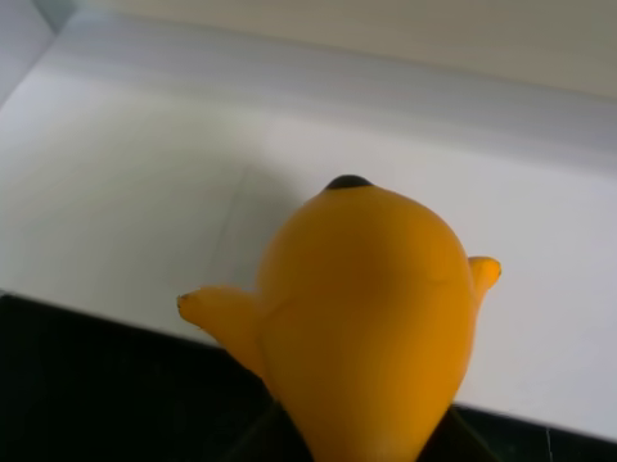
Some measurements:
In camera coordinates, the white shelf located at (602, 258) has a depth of 8 inches.
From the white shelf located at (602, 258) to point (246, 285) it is 7 inches.
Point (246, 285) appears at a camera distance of 8 inches.
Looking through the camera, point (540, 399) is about 7 inches away.
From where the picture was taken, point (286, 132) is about 10 inches away.
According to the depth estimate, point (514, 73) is 10 inches from the camera.
